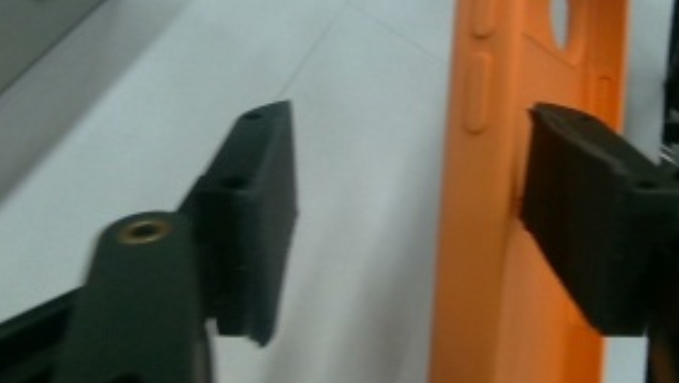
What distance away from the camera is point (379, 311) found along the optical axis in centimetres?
20.1

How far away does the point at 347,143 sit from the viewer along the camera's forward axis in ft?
0.759

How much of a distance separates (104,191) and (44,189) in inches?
0.73

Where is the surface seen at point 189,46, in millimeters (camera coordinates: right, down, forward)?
(-64, -62, 228)

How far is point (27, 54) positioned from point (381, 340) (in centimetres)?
17.1

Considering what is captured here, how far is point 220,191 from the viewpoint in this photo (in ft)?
0.266

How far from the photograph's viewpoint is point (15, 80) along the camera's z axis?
197 millimetres

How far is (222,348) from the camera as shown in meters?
0.178

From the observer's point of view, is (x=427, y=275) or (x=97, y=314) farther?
(x=427, y=275)

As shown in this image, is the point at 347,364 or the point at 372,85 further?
the point at 372,85

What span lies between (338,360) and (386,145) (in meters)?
0.098

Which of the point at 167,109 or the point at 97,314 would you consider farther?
the point at 167,109

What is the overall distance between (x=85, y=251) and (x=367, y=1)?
0.184m

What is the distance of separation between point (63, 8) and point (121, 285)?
0.619ft

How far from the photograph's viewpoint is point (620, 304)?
73 millimetres

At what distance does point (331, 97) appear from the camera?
0.787 ft

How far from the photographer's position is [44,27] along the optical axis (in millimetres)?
208

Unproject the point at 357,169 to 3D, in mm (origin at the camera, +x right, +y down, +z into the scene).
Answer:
(8, -9, 227)

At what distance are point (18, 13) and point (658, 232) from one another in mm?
230

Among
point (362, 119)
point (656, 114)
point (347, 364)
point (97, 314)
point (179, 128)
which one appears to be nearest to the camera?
point (97, 314)

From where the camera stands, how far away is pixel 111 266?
0.072m

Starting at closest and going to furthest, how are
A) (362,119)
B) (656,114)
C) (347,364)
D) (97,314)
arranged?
(97,314), (347,364), (362,119), (656,114)

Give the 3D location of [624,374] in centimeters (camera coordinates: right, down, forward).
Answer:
(12.7, 8.2, 22.3)
